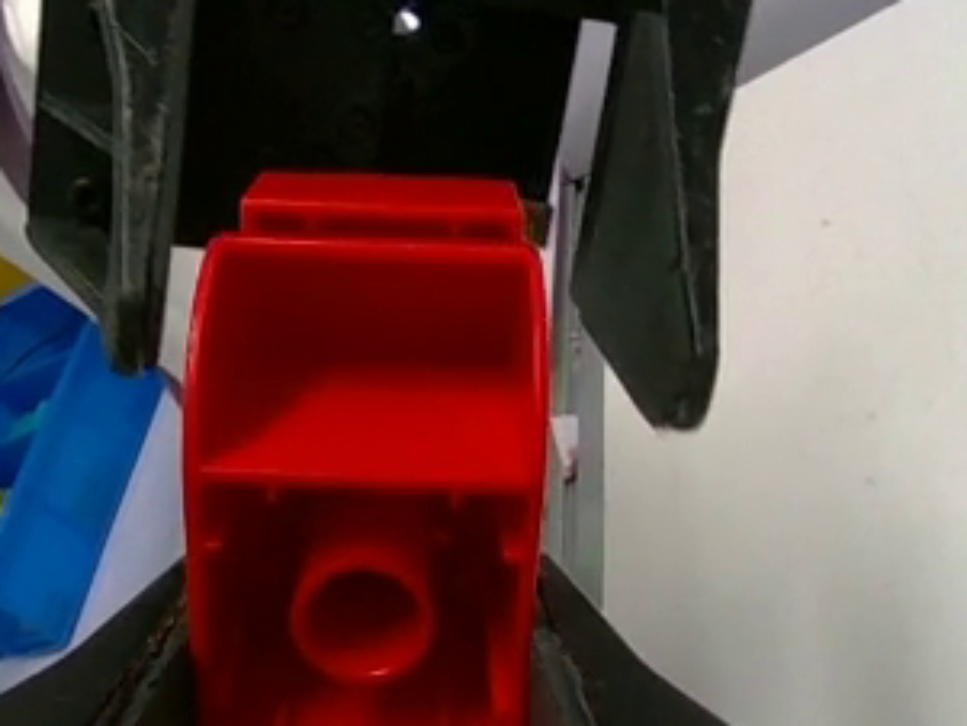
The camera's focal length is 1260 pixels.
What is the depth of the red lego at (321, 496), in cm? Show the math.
Real size ≈ 3.2 cm
Opposite edges: (187, 495), (540, 499)
Size in the image = √((540 − 187)² + (499 − 495)²) = 353 px
Distance = focal length × real size ÷ size in the image = 1260 × 3.2 ÷ 353 = 11.4 cm
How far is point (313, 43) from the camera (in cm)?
22.3
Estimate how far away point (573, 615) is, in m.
0.120
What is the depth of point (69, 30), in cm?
20.3
